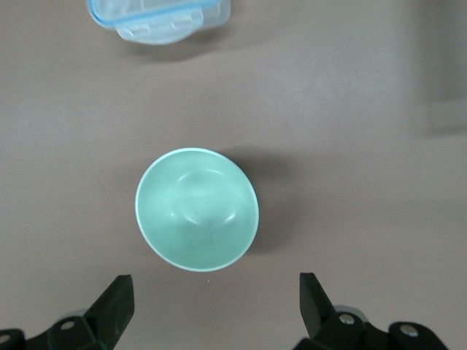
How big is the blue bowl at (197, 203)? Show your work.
Physical size: about 13.1 cm
Opposite edges: (197, 148), (197, 270)
Apparent size = 270 - 148 = 122 px
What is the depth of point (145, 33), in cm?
25.7
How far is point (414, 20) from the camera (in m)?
0.27
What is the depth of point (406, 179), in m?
0.30
